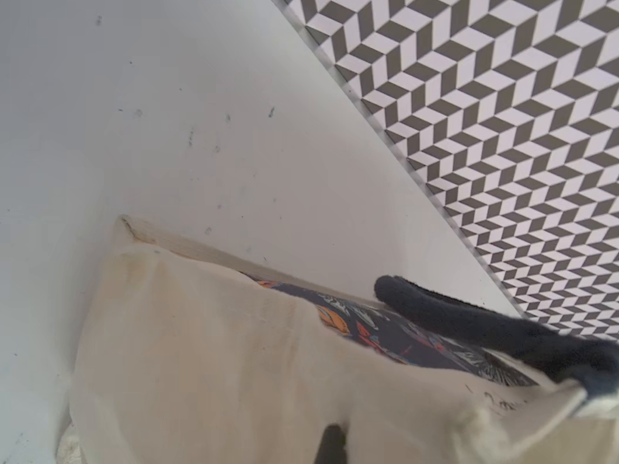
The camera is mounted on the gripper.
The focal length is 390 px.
Is point (129,148) or is point (520,67) the farther one from the camera?
Answer: It would be point (520,67).
I need to know which of point (264,97) and point (125,25) is farther from the camera.
Answer: Point (264,97), it's more distant.
Report the depth value at point (458,89). Answer in meters.
Answer: It's 0.441m away.
What's the camera depth reading for point (180,90) (meters)?
Answer: Estimated at 0.358m.
Tell me if point (128,65) is beyond 0.55m from the camera. (Y/N)
Answer: N
Quick check: how far is point (125,25) from point (129,148) (meters)?
Answer: It's about 0.099m.
